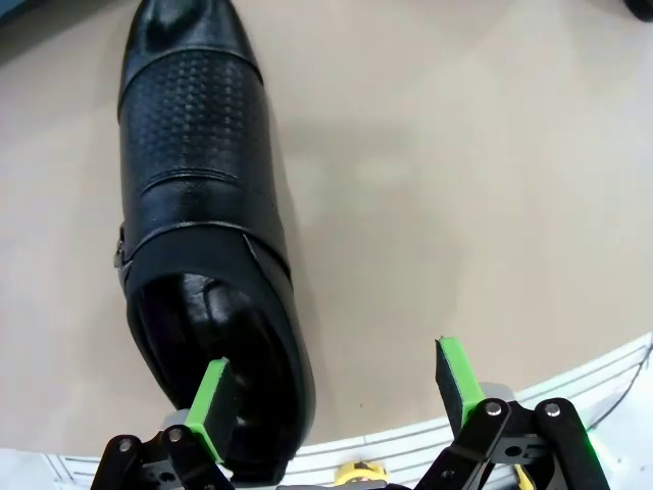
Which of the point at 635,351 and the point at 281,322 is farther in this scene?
the point at 635,351

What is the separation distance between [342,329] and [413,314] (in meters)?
0.047

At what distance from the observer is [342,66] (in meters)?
0.200

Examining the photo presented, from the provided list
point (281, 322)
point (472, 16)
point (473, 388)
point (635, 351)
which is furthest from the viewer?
point (635, 351)

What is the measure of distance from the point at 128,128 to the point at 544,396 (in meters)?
0.537

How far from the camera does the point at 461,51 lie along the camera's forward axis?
20.1 centimetres

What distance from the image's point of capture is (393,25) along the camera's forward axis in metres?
0.196

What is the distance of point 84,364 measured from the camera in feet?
0.745

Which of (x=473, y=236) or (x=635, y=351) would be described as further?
(x=635, y=351)

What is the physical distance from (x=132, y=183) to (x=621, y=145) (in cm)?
33.1

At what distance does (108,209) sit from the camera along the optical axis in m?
0.206

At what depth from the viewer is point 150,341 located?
135mm

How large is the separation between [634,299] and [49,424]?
0.536 metres

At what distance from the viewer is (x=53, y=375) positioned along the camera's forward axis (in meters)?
0.228

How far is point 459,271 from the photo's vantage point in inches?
9.06

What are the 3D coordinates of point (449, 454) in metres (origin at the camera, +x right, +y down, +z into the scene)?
(0.030, 0.050, 0.079)

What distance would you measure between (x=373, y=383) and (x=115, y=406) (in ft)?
0.650

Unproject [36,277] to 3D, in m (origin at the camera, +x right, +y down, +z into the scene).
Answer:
(-0.214, 0.019, 0.211)

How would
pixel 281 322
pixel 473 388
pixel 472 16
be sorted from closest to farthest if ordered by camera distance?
pixel 473 388 → pixel 281 322 → pixel 472 16

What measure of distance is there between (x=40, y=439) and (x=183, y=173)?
320 millimetres

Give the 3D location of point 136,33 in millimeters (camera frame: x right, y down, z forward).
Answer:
(-105, -119, 157)

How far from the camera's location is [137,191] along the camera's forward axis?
137 millimetres

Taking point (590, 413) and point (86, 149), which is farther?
point (590, 413)
